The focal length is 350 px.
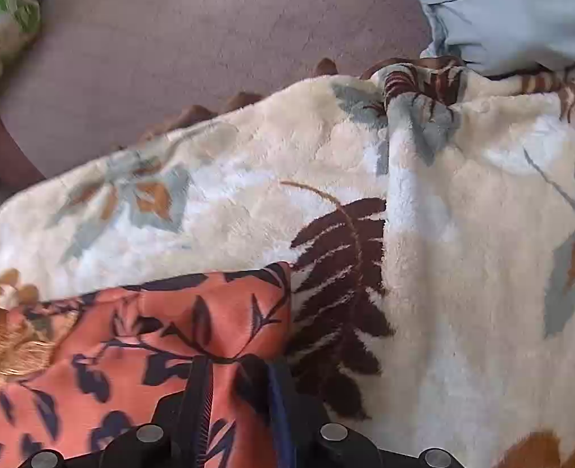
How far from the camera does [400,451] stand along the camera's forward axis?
12.0 centimetres

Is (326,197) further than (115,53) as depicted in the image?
No

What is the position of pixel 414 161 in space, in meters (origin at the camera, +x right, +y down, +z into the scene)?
(0.072, -0.041, 0.185)

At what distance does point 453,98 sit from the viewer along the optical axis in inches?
8.94

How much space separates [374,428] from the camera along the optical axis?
12.8 centimetres

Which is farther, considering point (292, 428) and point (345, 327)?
point (345, 327)

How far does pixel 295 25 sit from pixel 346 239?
21.5 cm

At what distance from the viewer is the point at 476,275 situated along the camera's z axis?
0.16m

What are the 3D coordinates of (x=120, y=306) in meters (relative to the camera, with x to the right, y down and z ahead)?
(-0.087, 0.037, 0.166)

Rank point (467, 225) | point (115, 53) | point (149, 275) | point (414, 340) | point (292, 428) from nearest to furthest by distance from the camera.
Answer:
point (292, 428), point (414, 340), point (467, 225), point (149, 275), point (115, 53)

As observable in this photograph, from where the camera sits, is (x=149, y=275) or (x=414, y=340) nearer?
(x=414, y=340)

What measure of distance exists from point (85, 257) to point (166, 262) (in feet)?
0.25

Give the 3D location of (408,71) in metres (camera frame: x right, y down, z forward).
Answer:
(0.094, -0.123, 0.234)

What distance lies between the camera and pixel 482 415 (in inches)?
4.73

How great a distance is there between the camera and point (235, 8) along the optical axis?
26.8cm

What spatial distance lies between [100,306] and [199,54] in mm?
238

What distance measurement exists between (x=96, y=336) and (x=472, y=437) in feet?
0.62

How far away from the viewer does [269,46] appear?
288 millimetres

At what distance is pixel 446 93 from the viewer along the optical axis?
0.759 feet

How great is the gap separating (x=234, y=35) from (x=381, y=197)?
20.5cm

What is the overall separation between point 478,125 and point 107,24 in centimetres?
32.5

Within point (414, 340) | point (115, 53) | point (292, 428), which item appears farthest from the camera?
point (115, 53)

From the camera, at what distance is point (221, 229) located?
0.21 m
